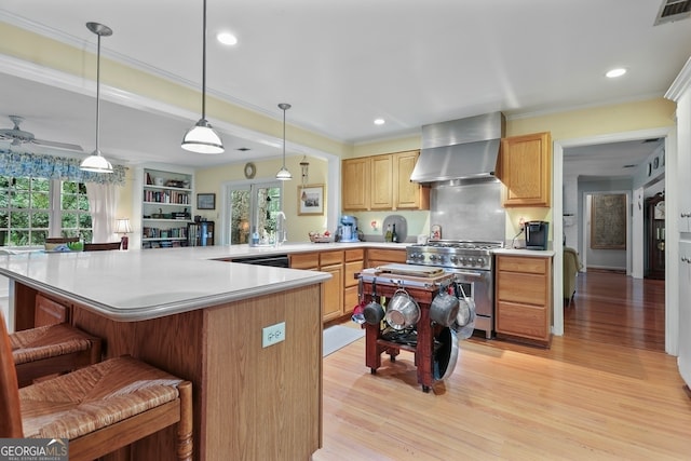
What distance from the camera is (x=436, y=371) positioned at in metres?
2.33

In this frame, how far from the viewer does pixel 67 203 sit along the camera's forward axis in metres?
5.94

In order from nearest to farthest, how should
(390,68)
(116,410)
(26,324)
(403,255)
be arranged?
(116,410) → (26,324) → (390,68) → (403,255)

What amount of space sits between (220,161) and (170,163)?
1.14 meters

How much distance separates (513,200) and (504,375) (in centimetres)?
194

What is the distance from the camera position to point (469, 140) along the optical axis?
3.89m

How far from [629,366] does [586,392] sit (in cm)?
78

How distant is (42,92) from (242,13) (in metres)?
2.68

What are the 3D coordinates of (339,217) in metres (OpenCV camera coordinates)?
(-0.09, -0.19, 4.94)

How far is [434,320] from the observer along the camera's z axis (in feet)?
7.05

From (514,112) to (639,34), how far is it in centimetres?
152

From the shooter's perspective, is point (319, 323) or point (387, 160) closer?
point (319, 323)

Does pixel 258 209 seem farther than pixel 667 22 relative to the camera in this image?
Yes

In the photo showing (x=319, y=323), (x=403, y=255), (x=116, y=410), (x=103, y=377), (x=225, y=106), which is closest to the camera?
(x=116, y=410)

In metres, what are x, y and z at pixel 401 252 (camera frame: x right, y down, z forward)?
(0.67, 0.26, 4.00)

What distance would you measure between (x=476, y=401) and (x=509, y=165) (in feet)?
8.45

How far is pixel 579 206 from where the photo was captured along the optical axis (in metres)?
8.48

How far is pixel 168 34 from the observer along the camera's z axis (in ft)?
7.40

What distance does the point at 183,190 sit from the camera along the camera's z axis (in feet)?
23.7

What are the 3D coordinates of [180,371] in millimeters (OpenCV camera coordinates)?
(-563, 484, 1131)

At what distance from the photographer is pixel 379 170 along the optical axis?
464cm

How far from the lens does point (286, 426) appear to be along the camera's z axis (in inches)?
54.4

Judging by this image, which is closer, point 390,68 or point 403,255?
point 390,68
